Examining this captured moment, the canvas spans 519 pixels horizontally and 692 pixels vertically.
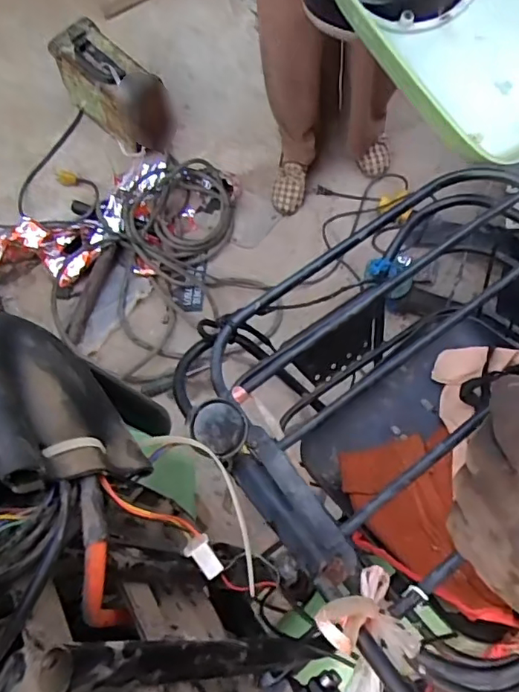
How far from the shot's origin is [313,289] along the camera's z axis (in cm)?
131.0

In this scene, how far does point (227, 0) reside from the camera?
1.691m

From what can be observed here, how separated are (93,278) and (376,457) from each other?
0.982 meters

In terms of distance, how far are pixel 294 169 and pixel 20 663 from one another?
1.333 meters

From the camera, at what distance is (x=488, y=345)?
524mm

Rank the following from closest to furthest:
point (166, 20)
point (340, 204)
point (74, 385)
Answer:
point (74, 385) < point (340, 204) < point (166, 20)

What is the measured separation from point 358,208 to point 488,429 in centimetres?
120.6

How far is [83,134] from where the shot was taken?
1477 millimetres

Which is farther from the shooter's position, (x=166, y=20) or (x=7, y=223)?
(x=166, y=20)

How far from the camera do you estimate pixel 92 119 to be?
1.489 meters

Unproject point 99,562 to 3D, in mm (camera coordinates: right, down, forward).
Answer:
(-77, 104, 265)

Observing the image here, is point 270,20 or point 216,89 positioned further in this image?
point 216,89

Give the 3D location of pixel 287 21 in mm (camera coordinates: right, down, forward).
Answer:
(59, -680, 1163)

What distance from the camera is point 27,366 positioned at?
0.285 m

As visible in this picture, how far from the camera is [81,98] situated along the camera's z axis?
139.9cm

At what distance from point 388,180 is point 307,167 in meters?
0.223

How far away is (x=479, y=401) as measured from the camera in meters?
0.487

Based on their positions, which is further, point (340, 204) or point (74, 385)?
point (340, 204)

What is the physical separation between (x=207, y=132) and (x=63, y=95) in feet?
1.377

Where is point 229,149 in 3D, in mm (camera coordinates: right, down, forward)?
(-81, -526, 1486)

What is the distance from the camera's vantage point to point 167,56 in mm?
1559

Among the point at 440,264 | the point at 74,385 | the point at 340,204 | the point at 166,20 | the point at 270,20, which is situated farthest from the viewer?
the point at 166,20

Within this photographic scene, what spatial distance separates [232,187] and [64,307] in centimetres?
52.5
